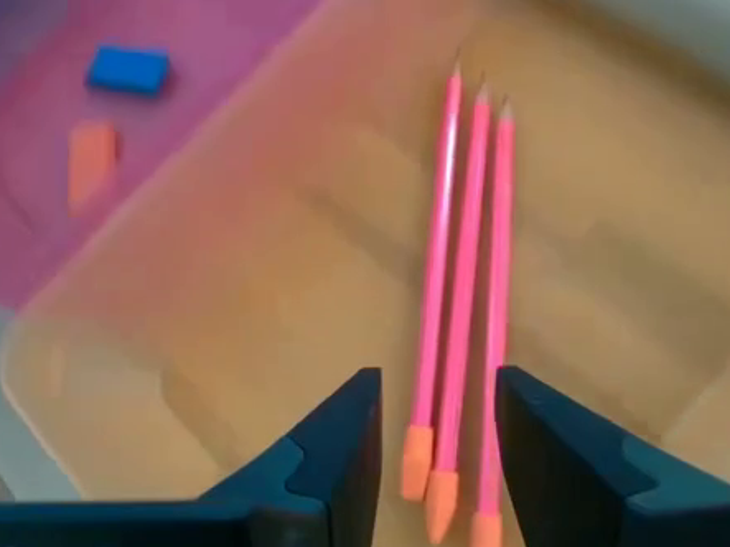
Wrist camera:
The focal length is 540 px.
In the gripper's frame of reference, is the pink pencil seen at x=444, y=472 up or down from the jaws' axis, and how much?
7.1 centimetres down
Depth to the pink pencil seen at x=444, y=472, please.
19.3 centimetres
The gripper needs to line up with the orange bin seen at x=711, y=266; what side-to-side move does that take?
10.8 centimetres right
Tell me the along-axis distance from the gripper's tips to the orange bin seen at x=711, y=266.
9.5 centimetres
